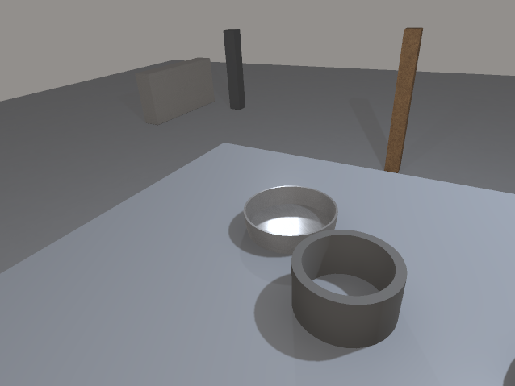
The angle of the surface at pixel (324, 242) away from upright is 1 degree.
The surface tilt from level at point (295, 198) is 82 degrees.
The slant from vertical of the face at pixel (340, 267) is 0 degrees.
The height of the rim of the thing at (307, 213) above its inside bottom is 0.025 m.
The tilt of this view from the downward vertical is 61 degrees.
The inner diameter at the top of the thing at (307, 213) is 0.105 m.
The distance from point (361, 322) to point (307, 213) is 0.196 m.
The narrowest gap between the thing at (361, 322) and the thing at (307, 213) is 0.027 m.
